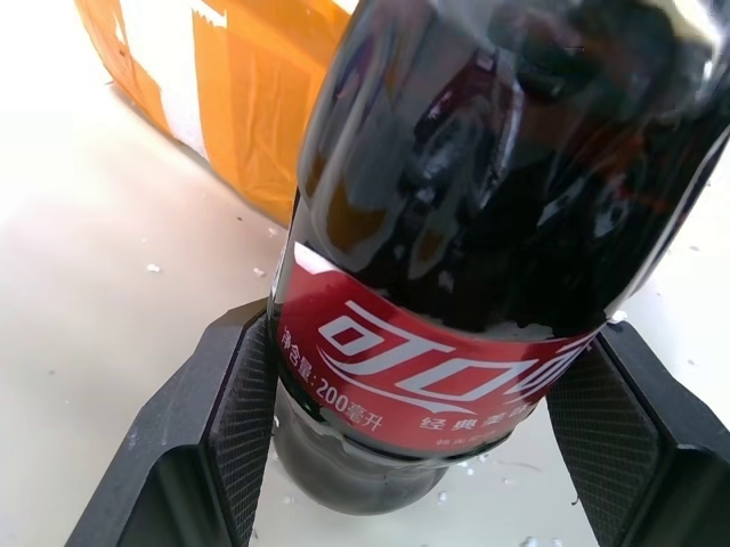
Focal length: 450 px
Is it the spot at (314, 313) or the taped box at (246, 104) that's farther from the camera? Format: JSON
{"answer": "taped box at (246, 104)"}

How far are the taped box at (246, 104) and the spot at (170, 402) from each other? [millimetres] Format: JSON
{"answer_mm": 106}

From the camera, how far is the spot at (170, 402)? [millimetres] Format: JSON
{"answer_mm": 64}

please estimate depth for the spot at (307, 410)
[millimetres] Format: JSON
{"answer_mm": 73}

Compare the depth of the spot at (157, 64) and the spot at (599, 500); which is closer to the camera? Format: JSON
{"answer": "spot at (599, 500)"}

Does the spot at (139, 117) lie beyond 80 mm of the camera? Format: JSON
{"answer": true}

distance from camera to the spot at (322, 393)? [millimetres] Format: JSON
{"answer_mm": 69}

